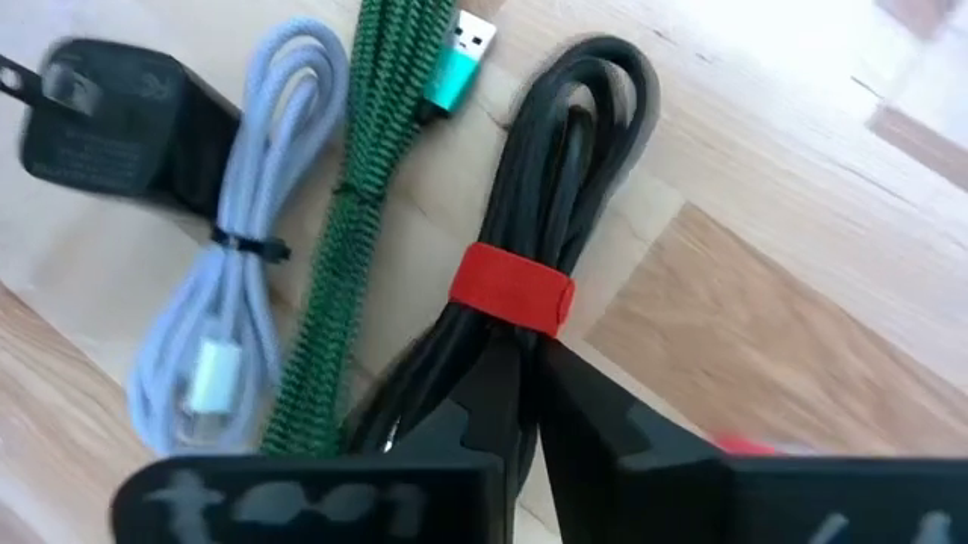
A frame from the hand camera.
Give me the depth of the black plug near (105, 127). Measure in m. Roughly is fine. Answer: 0.10 meters
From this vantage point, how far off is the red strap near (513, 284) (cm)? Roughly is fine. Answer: 11 centimeters
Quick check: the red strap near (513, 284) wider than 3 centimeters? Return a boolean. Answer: false
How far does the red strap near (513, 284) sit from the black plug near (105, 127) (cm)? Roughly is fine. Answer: 9 centimeters
